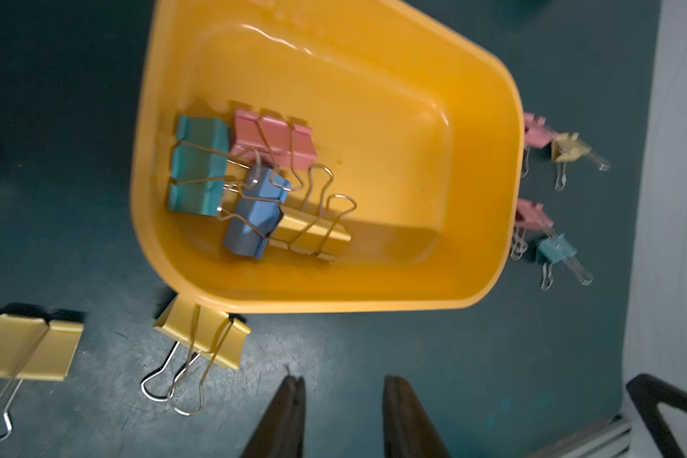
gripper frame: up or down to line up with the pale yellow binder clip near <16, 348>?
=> down
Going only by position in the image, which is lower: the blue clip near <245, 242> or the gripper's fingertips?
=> the gripper's fingertips
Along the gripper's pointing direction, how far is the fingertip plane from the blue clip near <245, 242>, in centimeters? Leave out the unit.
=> 10.3
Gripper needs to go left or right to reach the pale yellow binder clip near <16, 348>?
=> left
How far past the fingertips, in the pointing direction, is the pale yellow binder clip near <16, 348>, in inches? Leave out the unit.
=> 1.8
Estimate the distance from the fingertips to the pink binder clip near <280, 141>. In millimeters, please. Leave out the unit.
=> 145
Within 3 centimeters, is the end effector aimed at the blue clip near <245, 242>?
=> no
